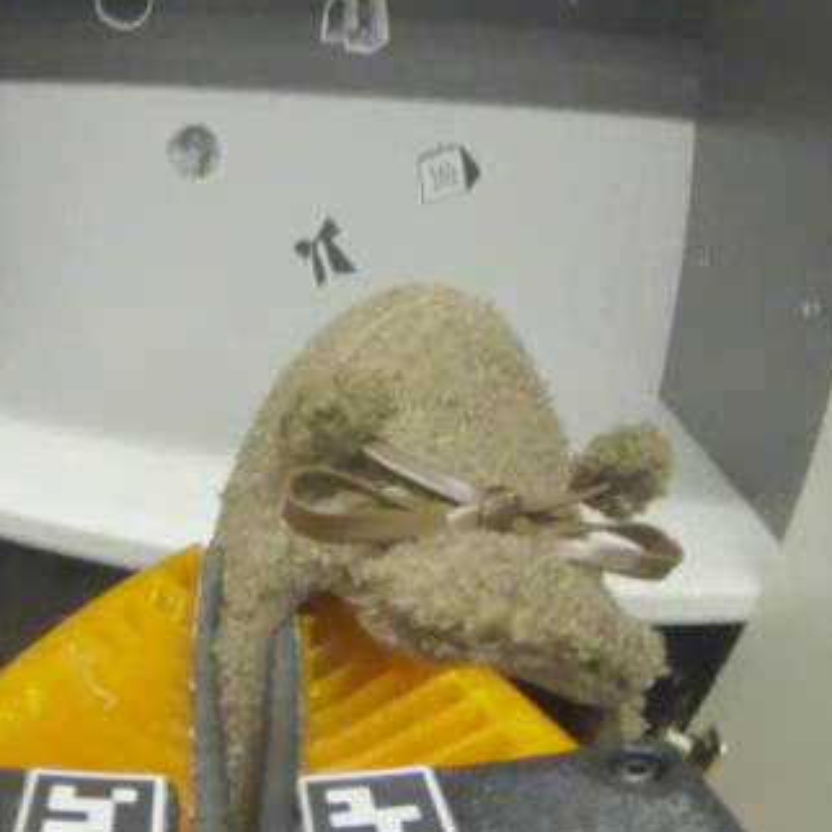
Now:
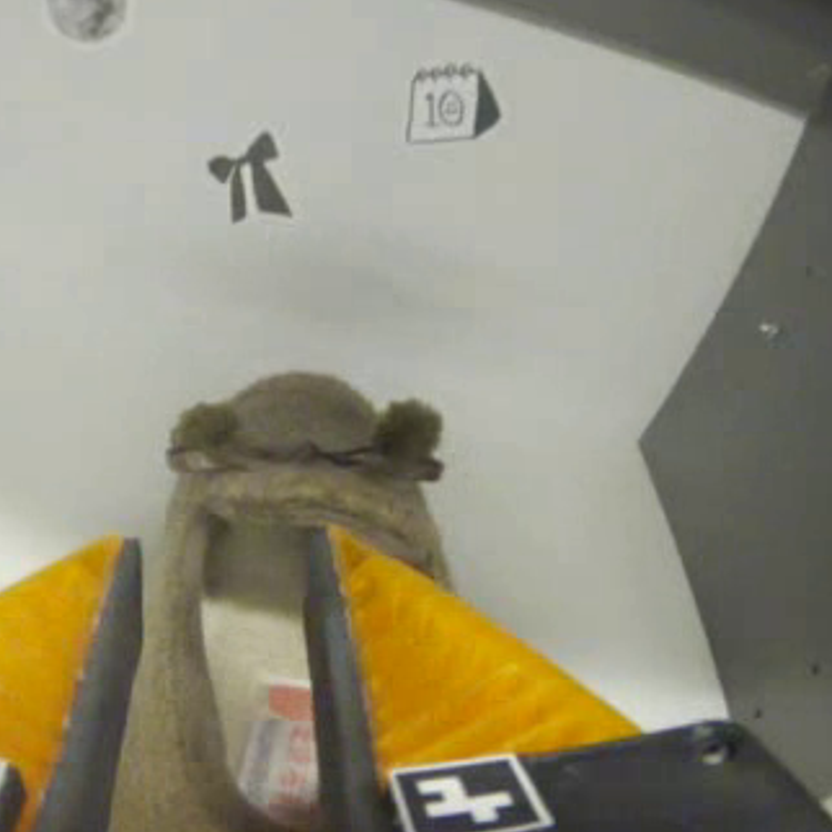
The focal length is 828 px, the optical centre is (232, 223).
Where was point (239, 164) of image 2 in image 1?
[314, 243]
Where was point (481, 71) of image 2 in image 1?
[461, 145]
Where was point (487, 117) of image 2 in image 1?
[472, 176]
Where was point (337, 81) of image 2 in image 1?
[367, 173]
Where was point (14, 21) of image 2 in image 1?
[145, 173]
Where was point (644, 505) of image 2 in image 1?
[681, 441]
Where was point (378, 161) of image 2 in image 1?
[407, 222]
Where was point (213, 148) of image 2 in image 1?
[295, 236]
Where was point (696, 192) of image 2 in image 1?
[630, 195]
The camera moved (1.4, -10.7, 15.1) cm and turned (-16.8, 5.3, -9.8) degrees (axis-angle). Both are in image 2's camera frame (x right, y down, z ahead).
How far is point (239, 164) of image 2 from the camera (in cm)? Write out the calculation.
Same point in image 1: (314, 243)
Lens distortion: too large to triangulate
Depth ≈ 36.8 cm
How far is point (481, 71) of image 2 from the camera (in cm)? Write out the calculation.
Same point in image 1: (461, 145)
Lens distortion: too large to triangulate
Depth ≈ 33.0 cm
